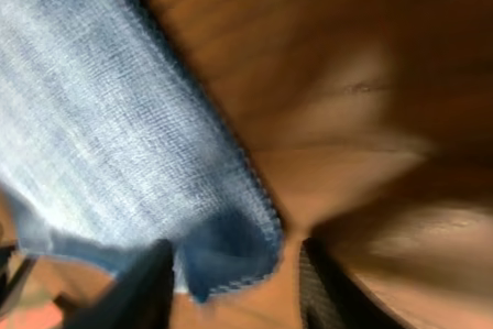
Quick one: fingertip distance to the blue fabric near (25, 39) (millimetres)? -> Measured at the fingertips, my distance to the blue fabric near (25, 39) is 104 mm.
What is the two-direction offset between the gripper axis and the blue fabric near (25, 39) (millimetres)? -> The sideways and vertical offset from the gripper's axis to the blue fabric near (25, 39) is 73 mm left and 50 mm up.
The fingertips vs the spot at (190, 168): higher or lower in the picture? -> In the picture, the fingertips appear lower than the spot at (190, 168).
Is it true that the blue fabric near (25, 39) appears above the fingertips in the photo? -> Yes.
